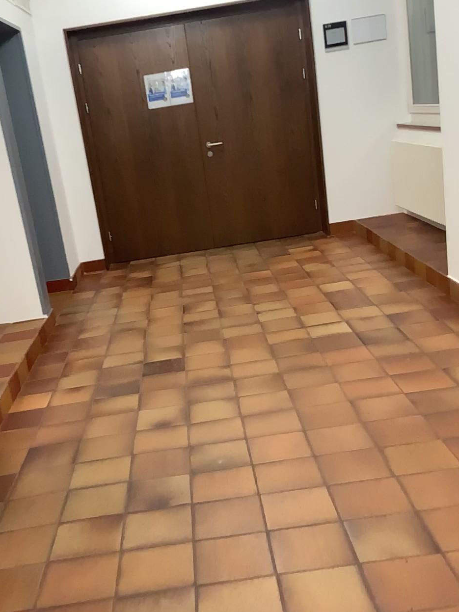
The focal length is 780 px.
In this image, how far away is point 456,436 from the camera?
3.10 meters

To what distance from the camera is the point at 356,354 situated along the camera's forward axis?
4.14 metres

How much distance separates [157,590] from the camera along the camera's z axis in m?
2.35

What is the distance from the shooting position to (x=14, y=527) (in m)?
2.81

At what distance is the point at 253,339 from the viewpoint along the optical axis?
4.62 meters

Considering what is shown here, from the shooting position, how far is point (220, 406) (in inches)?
146

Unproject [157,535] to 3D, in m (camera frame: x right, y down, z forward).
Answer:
(-0.25, 0.79, 2.66)

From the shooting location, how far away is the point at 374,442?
3125 mm

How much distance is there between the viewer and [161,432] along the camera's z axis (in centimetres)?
351

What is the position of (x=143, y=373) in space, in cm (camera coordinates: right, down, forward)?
(-48, 37, 430)

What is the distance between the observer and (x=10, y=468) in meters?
3.32

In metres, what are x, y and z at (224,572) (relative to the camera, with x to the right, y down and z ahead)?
(-0.02, 0.82, 2.40)
